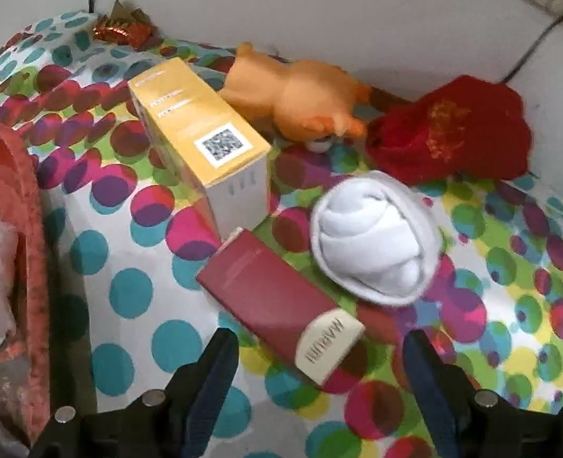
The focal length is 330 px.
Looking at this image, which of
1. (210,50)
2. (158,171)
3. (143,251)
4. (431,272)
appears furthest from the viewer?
(210,50)

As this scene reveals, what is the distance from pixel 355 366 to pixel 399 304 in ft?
0.11

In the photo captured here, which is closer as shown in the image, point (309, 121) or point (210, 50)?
point (309, 121)

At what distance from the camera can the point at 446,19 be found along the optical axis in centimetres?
14.2

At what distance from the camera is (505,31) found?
0.13 m

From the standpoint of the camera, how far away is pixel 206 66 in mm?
215

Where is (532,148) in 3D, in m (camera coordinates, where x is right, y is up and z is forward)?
(0.178, 0.062, 0.176)

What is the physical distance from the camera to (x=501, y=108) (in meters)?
0.14

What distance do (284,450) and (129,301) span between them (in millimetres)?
96

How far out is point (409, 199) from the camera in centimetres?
11.9

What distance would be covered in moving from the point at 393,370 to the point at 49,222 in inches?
7.83

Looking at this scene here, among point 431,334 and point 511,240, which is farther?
point 511,240

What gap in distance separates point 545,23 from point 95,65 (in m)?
0.32

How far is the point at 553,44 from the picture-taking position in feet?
0.37

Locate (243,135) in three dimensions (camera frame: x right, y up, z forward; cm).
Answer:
(-1.5, 3.5, 12.0)

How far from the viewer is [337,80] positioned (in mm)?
153

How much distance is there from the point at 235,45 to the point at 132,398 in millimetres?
246

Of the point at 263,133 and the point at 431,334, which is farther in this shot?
the point at 263,133

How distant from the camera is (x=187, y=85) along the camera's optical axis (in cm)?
13.4

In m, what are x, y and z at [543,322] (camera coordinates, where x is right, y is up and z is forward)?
(0.154, -0.054, 0.139)

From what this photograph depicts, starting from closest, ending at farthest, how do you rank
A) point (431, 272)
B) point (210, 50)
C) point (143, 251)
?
point (431, 272), point (143, 251), point (210, 50)

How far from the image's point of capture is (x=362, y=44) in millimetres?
184
